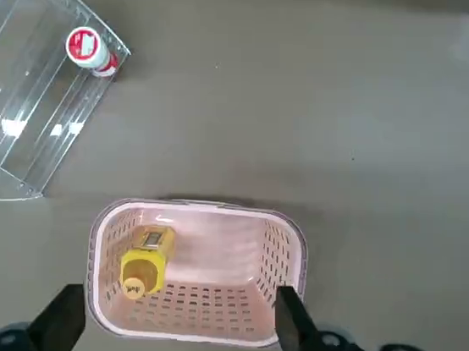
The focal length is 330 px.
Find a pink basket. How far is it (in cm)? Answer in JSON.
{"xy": [236, 253], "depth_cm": 61.6}
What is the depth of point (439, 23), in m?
0.584
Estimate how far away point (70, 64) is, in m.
0.592
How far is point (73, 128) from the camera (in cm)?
60.7
